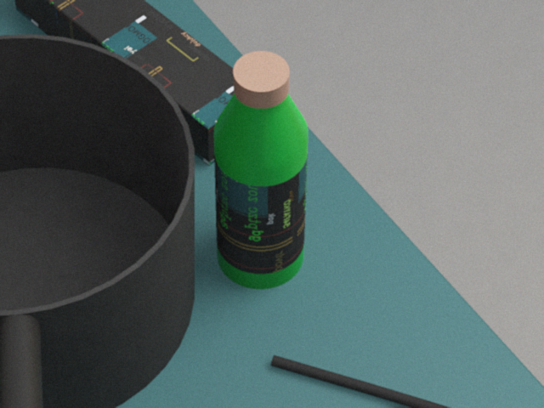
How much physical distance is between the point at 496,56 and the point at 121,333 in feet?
5.174

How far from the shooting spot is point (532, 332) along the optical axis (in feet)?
7.025

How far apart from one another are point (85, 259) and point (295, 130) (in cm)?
17.1

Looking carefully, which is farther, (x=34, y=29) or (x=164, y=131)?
(x=34, y=29)

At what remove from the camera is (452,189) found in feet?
7.496

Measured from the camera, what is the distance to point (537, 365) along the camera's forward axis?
211.0 centimetres

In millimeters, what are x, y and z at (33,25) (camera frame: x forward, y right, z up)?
(1180, -160, 120)

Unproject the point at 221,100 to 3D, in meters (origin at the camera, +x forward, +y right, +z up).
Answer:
(1.088, -0.031, 0.064)

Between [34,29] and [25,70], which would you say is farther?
[34,29]

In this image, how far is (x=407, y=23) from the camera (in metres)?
2.479

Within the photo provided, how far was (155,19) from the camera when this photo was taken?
1133 millimetres

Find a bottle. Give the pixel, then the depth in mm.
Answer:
(260, 176), 961 mm

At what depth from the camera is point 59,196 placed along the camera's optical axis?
1.080 m

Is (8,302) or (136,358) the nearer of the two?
(136,358)

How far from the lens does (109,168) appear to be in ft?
3.542

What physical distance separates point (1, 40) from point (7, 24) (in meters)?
0.173

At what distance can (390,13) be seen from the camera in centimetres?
249.2

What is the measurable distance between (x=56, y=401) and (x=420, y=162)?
4.602 feet
